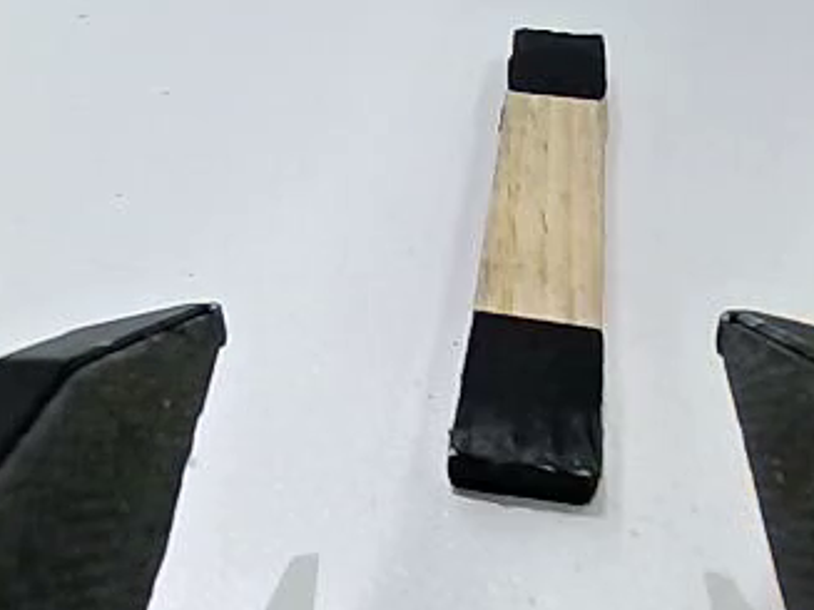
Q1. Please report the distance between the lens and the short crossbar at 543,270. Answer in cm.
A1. 15.9 centimeters

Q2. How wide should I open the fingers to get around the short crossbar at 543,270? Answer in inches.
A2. 1.0 inches

